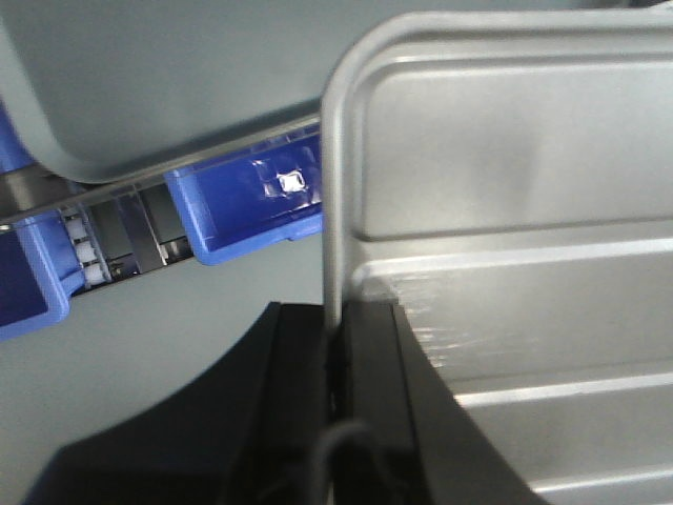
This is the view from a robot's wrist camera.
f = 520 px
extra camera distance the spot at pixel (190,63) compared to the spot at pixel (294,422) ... 7.3 in.
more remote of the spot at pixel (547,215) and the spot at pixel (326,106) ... The spot at pixel (547,215).
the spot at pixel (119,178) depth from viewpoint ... 10.1 in.
